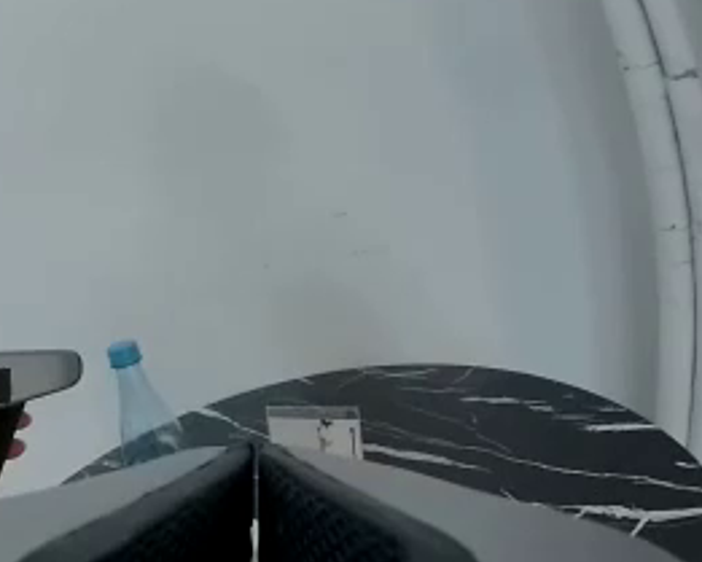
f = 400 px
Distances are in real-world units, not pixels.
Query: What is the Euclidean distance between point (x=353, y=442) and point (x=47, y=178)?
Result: 695 mm.
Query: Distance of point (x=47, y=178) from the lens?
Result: 598 mm.
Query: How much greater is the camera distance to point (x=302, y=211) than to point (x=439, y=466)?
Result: 269 mm.
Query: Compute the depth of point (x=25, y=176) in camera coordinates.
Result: 587 mm.
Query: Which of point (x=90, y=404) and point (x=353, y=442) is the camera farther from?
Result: Point (x=90, y=404).
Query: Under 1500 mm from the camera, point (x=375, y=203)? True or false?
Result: True.
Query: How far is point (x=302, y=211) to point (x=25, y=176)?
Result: 533 mm.
